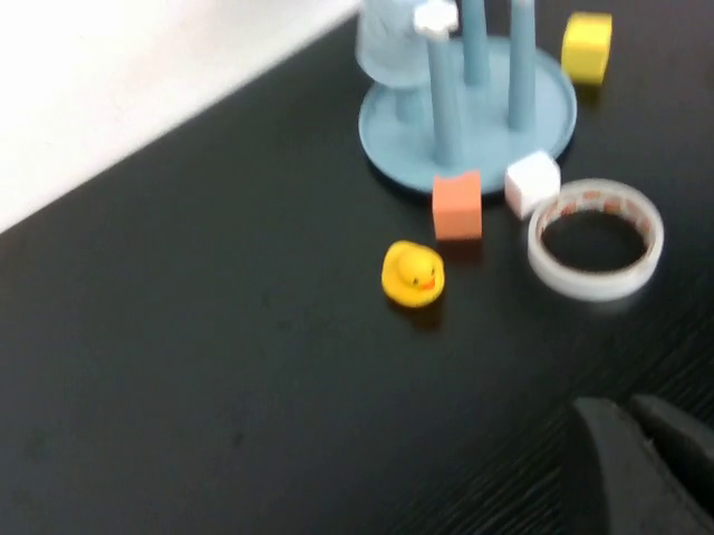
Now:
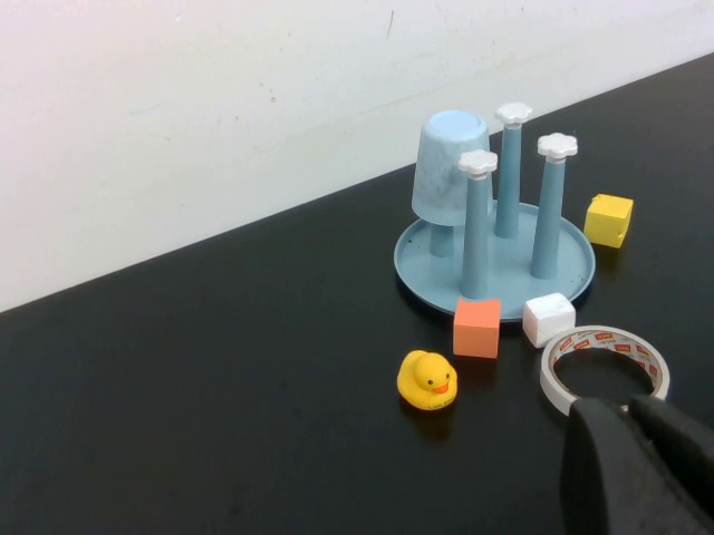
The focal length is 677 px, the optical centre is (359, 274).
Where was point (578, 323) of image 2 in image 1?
[563, 182]
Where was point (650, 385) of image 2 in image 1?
[642, 243]
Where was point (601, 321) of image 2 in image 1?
[588, 172]
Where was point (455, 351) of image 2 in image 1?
[438, 236]
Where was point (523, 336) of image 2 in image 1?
[507, 208]
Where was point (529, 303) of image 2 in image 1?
[510, 171]
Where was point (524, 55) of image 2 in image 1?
out of view
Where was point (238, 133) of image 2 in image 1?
[159, 11]
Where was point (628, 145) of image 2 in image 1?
out of view
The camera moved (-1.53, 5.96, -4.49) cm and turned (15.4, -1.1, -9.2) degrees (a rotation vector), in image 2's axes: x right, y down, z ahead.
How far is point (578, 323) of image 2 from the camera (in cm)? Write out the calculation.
In image 1: (563, 182)
Lens distortion: small
Corrected for the turn = (563, 182) rotated by (-15.4, 1.1, 9.2) degrees = (576, 400)
Shift in y = 400 - 323 = 77 px
Pixels from centre = 400 - 274 = 126 px
Depth = (focal length * move down - pixels from centre * move ahead) / shift = (677 * 5.96 - 126 * (-4.49)) / 77 = (4034.92 - (-565.74)) / 77 = 4600.66 / 77 = 59.7 cm
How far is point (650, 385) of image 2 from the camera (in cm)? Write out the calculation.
In image 1: (642, 243)
Lens distortion: small
Corrected for the turn = (642, 243) rotated by (-15.4, 1.1, 9.2) degrees = (654, 477)
Shift in y = 477 - 385 = 92 px
Pixels from centre = 477 - 274 = 203 px
Depth = (focal length * move down - pixels from centre * move ahead) / shift = (677 * 5.96 - 203 * (-4.49)) / 92 = (4034.92 - (-911.47)) / 92 = 4946.39 / 92 = 53.8 cm
